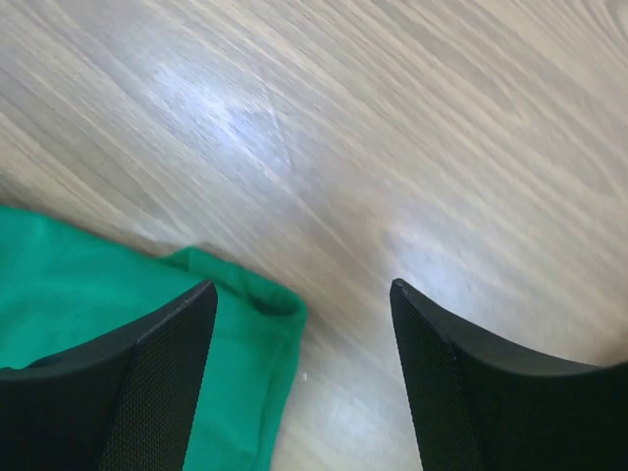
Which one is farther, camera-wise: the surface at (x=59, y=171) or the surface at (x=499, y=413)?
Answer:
The surface at (x=59, y=171)
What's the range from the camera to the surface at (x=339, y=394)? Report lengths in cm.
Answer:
About 22.1 centimeters
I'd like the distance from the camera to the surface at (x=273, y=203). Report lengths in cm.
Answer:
About 21.6 centimeters
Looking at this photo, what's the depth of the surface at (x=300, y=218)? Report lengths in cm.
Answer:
About 21.6 centimeters
